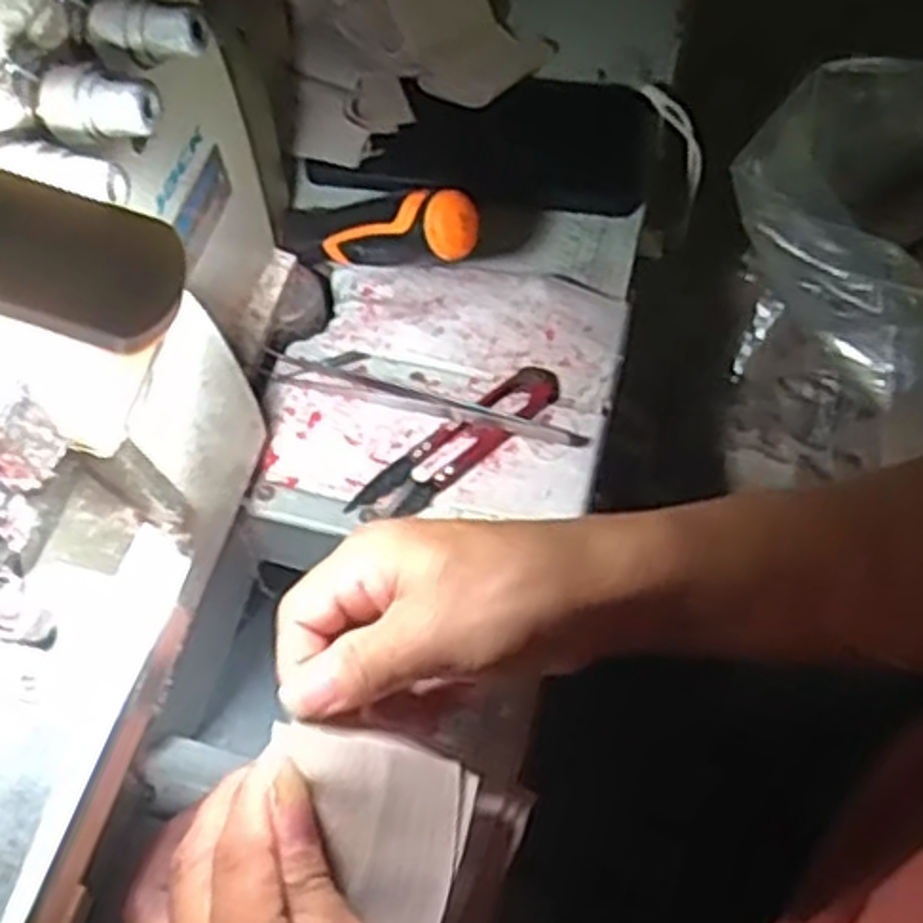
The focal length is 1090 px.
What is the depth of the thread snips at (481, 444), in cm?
46.2
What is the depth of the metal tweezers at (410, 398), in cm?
47.3
